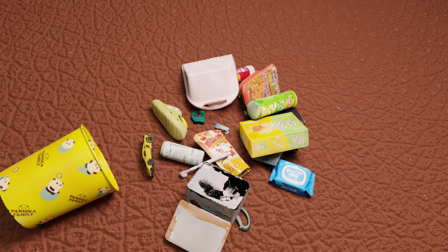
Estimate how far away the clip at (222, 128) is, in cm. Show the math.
Opposite edges: (214, 125), (229, 131)
Physical size ~ 5.8 cm
Apparent size = sqrt((229 - 214)**2 + (131 - 125)**2) = 16 px
Focal length ~ 320 px
Depth = focal length * physical size / apparent size = 320 * 5.8 / 16 = 116.0 cm
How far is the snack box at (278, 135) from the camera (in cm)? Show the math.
Opposite edges: (241, 141), (306, 127)
Physical size ~ 23.3 cm
Apparent size = sqrt((306 - 241)**2 + (141 - 127)**2) = 66 px
Depth = focal length * physical size / apparent size = 320 * 23.3 / 66 = 113.0 cm
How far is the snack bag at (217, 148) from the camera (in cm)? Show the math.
Opposite edges: (203, 131), (244, 175)
Physical size ~ 21.0 cm
Apparent size = sqrt((244 - 203)**2 + (175 - 131)**2) = 60 px
Depth = focal length * physical size / apparent size = 320 * 21.0 / 60 = 112.0 cm
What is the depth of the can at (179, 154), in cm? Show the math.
Opposite edges: (160, 147), (203, 159)
Physical size ~ 15.2 cm
Apparent size = sqrt((203 - 160)**2 + (159 - 147)**2) = 45 px
Depth = focal length * physical size / apparent size = 320 * 15.2 / 45 = 108.1 cm
